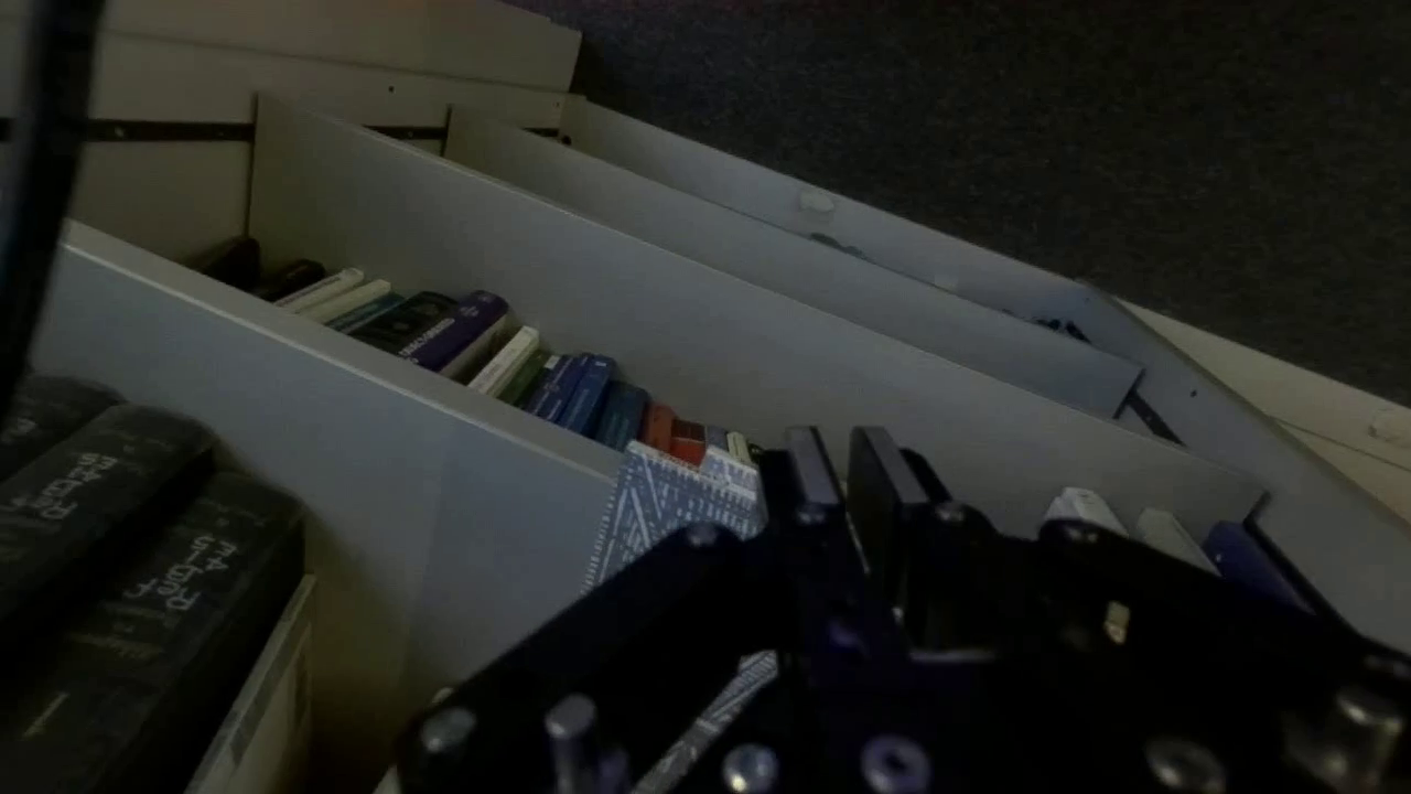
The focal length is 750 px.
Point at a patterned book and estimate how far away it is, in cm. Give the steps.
Pixel: (125, 685)
Endpoints: (83, 605), (235, 693)
Apparent size = √((235 - 83)² + (693 - 605)²) = 176 px
Real size ≈ 5.9 cm
Distance = focal length · real size / apparent size = 750 · 5.9 / 176 = 25.1 cm
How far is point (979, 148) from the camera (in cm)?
129.7
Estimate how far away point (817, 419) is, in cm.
68.0
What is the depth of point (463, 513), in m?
0.319
